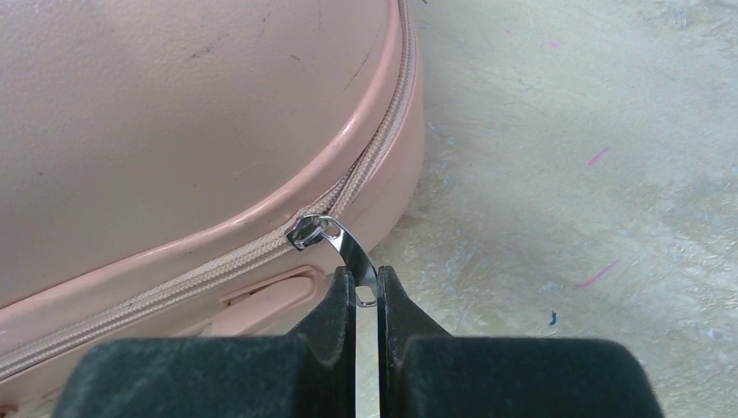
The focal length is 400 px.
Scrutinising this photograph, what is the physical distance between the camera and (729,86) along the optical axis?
23.5cm

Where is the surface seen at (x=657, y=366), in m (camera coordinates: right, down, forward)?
(0.143, 0.079, 0.197)

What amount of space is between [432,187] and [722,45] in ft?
0.653

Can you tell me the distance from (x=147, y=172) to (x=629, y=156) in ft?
0.820

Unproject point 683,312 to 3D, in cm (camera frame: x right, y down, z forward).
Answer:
(16.0, 5.3, 20.2)

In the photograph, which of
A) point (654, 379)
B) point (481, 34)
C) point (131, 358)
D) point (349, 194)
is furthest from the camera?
point (481, 34)

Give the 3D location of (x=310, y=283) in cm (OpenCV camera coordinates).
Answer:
(-2.3, 2.8, 15.8)

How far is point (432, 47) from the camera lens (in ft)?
0.961

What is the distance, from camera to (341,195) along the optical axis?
0.139 m

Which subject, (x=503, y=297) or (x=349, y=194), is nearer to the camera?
(x=349, y=194)

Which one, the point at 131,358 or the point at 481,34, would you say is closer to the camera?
the point at 131,358

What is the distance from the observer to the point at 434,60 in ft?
0.948

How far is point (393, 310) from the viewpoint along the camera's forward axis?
100mm

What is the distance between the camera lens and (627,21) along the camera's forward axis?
265 millimetres

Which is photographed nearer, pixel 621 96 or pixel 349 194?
pixel 349 194

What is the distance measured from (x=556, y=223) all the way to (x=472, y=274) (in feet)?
0.186

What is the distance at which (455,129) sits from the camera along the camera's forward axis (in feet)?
0.873

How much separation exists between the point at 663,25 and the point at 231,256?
30.3cm

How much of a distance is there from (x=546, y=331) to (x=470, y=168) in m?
0.105

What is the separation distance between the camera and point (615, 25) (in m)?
0.265

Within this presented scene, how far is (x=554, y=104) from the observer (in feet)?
0.842

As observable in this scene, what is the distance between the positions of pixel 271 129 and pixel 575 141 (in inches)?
7.95

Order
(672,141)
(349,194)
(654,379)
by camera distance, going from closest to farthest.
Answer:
(349,194) → (654,379) → (672,141)
